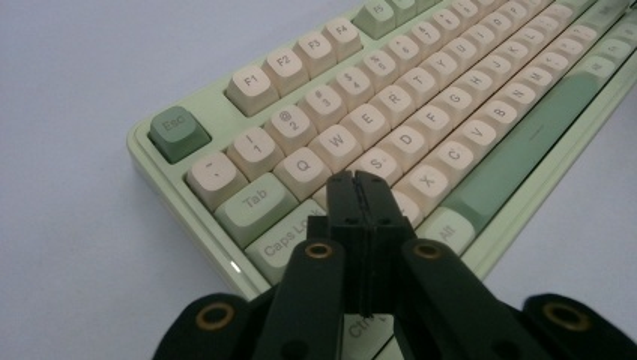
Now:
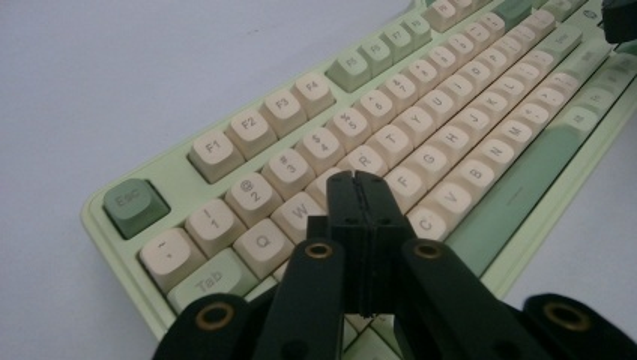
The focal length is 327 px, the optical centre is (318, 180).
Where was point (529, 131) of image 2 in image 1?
[550, 76]
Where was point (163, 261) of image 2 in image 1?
[211, 179]
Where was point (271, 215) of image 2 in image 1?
[308, 144]
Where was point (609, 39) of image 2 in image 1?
out of view
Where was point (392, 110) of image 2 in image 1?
[419, 54]
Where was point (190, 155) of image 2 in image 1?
[227, 90]
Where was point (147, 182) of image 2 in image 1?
[189, 113]
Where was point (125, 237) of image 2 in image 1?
[171, 162]
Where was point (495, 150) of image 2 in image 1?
[517, 93]
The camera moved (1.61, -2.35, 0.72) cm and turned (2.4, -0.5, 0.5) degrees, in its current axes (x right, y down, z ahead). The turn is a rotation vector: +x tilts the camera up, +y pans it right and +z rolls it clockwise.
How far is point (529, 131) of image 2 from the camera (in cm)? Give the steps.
Match in image 1: (550, 76)
Lens distortion: small
With the camera's turn undone = (550, 76) rotated by (-2.4, 0.5, -0.5) degrees = (551, 88)
Shift in y = 88 - 131 = -43 px
Pixels from centre = 88 - 180 = -92 px
Depth = (focal length · move down - pixels from centre · move ahead) / shift = (327 · (-2.35) - (-92) · 0.72) / (-43) = (-768.45 - (-66.24)) / (-43) = -702.21 / (-43) = 16.3 cm
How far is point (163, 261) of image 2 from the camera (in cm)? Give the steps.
Match in image 1: (211, 179)
Lens distortion: small
With the camera's turn undone = (211, 179) rotated by (-2.4, 0.5, -0.5) degrees = (214, 194)
Shift in y = 194 - 261 = -67 px
Pixels from centre = 194 - 180 = 14 px
Depth = (focal length · move down - pixels from centre · move ahead) / shift = (327 · (-2.35) - 14 · 0.72) / (-67) = (-768.45 - 10.08) / (-67) = -778.53 / (-67) = 11.6 cm
